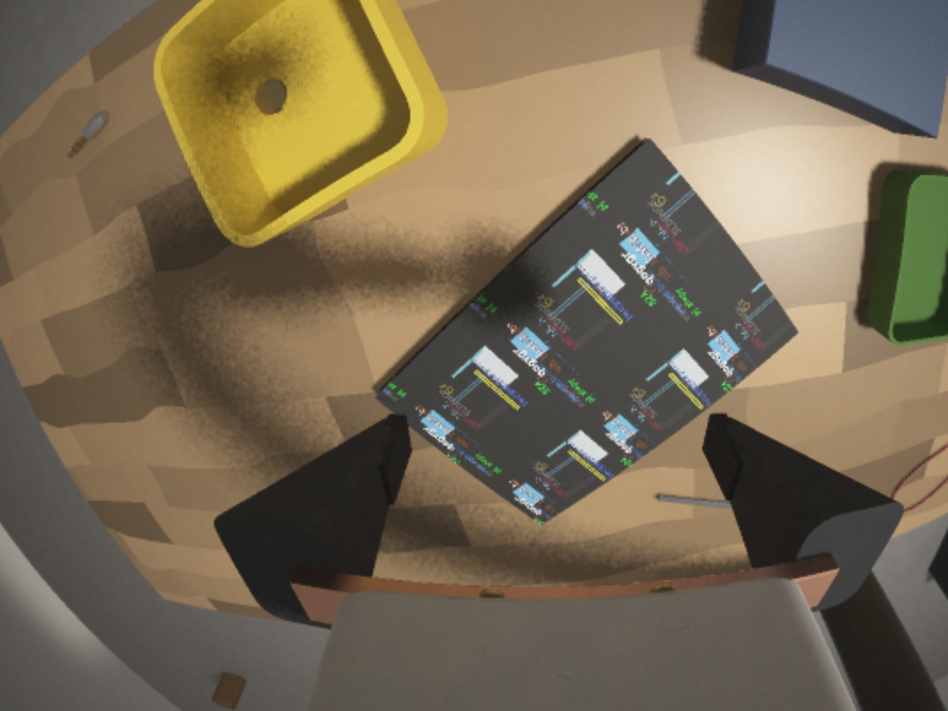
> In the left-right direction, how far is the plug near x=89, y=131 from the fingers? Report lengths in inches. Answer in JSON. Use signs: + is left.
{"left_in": 12.2}
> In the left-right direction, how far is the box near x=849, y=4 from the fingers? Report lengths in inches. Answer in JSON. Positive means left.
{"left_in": -5.6}
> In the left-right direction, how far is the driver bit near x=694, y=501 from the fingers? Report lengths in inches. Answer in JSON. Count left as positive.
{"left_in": -4.1}
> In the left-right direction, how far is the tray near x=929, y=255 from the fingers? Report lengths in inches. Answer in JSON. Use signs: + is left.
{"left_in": -10.0}
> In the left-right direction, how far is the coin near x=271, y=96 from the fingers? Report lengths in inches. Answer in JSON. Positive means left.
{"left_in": 5.9}
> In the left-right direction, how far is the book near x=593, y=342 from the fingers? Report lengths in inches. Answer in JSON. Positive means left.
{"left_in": -0.9}
